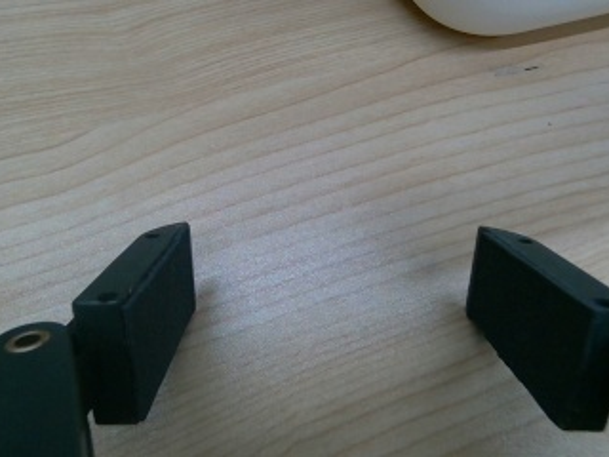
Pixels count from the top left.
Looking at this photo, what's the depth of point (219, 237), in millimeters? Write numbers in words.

One hundred seventeen millimetres

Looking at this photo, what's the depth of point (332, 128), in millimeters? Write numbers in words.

One hundred thirty-seven millimetres

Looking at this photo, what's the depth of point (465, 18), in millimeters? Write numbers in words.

One hundred forty-six millimetres

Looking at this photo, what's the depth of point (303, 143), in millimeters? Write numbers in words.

One hundred thirty-three millimetres

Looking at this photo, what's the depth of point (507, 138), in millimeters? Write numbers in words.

One hundred thirty-six millimetres

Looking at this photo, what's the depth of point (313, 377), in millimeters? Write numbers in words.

One hundred one millimetres

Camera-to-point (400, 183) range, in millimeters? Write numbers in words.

One hundred twenty-seven millimetres

